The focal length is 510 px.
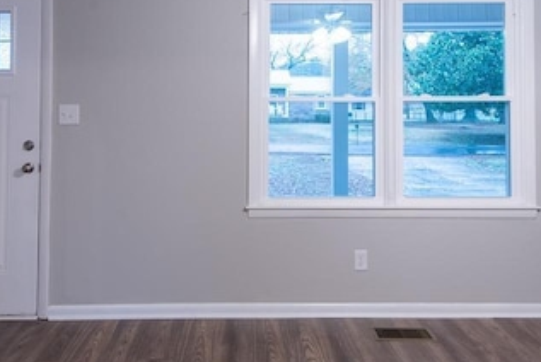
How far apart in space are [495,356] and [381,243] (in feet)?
2.83

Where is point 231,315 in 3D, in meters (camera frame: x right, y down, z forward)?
(-0.26, 0.83, 3.26)

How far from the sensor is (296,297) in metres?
3.31

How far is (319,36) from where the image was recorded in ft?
10.8

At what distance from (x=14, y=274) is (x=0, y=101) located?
108cm

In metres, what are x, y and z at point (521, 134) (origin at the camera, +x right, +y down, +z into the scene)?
(1.58, -0.31, 3.34)

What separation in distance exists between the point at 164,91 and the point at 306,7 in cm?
106

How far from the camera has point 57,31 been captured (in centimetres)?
308

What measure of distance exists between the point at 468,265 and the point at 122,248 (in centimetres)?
219

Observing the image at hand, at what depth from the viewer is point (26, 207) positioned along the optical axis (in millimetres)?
3129

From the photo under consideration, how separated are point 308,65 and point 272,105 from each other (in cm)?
35

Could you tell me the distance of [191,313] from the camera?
324cm

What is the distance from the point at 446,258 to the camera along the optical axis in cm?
335

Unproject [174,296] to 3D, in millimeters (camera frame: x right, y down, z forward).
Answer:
(-610, 718, 3244)

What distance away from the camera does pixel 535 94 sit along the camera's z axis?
3.31 metres

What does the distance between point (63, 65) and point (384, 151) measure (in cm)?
211

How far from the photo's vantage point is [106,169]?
3.17m

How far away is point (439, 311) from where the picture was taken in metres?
3.35
